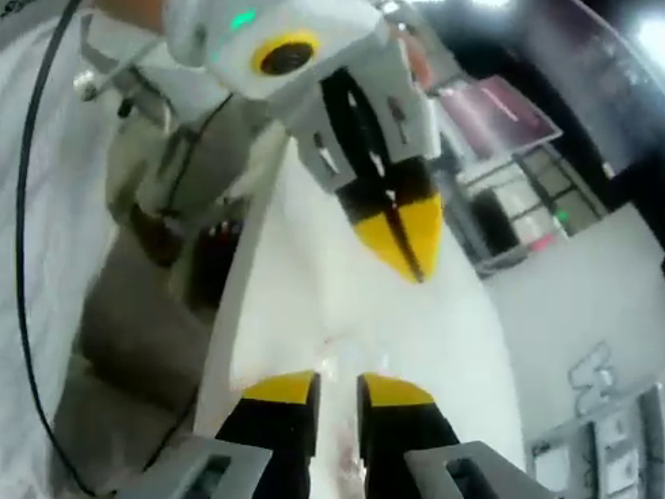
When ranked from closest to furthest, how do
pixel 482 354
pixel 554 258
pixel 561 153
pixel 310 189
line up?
pixel 310 189 < pixel 482 354 < pixel 554 258 < pixel 561 153

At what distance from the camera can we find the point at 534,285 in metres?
2.398

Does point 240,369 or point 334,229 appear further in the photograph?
point 334,229

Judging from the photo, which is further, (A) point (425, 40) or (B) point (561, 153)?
(A) point (425, 40)

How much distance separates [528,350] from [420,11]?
4915 mm

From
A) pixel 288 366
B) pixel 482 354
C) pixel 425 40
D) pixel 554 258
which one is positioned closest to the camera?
pixel 288 366

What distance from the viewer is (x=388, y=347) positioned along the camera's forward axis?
24.4 centimetres

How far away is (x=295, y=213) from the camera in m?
0.213

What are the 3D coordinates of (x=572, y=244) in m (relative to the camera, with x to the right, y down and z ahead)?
(2.470, -0.026, 2.211)

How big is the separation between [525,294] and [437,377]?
2818 millimetres

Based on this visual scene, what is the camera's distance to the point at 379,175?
14.7 cm

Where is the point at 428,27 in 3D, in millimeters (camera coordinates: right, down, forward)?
(1541, -3532, 3400)

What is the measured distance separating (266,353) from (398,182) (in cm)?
11.1

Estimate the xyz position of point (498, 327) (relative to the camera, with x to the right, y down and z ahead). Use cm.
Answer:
(75.8, 36.2, 112.6)

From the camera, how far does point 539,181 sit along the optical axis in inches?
127.08

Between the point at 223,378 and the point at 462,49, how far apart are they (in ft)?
15.832

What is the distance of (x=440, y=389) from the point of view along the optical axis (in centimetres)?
30.4

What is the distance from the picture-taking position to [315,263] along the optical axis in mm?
208

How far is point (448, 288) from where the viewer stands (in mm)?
523

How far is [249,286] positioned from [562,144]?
4656 millimetres

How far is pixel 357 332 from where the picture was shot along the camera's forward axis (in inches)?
8.46

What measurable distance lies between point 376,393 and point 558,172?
14.702 feet

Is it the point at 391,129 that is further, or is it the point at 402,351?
the point at 402,351
